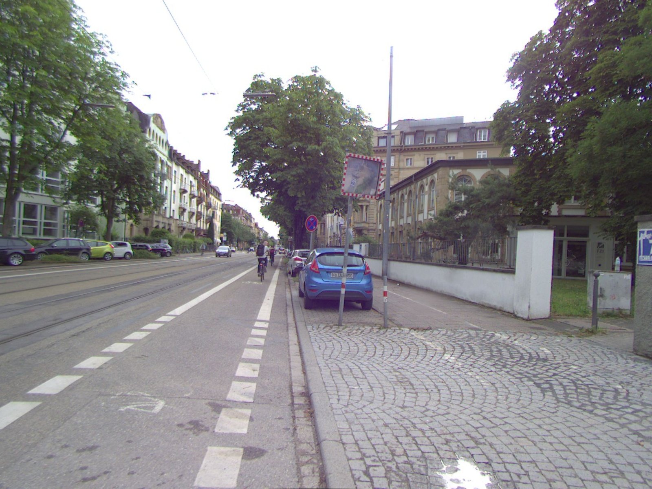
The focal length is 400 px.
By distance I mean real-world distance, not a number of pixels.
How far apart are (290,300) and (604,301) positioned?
24.8ft

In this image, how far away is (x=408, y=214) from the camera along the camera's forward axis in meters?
36.8

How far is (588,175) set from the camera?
17486 mm

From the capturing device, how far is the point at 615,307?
30.8 feet

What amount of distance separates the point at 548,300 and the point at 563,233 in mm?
20225

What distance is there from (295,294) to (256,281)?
4.31 meters

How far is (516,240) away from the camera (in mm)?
8950

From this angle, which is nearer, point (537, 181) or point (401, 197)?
point (537, 181)

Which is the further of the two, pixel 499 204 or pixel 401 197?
pixel 401 197

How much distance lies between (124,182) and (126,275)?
2157 cm

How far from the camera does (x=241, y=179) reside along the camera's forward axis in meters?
41.6

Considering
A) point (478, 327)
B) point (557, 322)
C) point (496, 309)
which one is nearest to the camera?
point (478, 327)

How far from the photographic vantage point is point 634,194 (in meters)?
14.9

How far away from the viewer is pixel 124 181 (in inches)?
1366

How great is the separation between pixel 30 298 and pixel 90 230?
3728 cm

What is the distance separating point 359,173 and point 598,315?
625 cm

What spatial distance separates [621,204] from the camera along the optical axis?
1650 centimetres

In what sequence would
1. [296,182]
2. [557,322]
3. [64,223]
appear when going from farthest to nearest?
[64,223] > [296,182] > [557,322]

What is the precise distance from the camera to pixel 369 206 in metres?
59.5

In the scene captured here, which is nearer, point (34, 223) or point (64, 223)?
point (34, 223)

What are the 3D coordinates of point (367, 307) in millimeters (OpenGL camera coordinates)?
(1004, -1473, -9853)

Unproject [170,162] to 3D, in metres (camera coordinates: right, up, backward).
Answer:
(-27.80, 14.10, -71.27)

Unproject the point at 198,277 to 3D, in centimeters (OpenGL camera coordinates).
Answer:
(-508, -126, -1579)
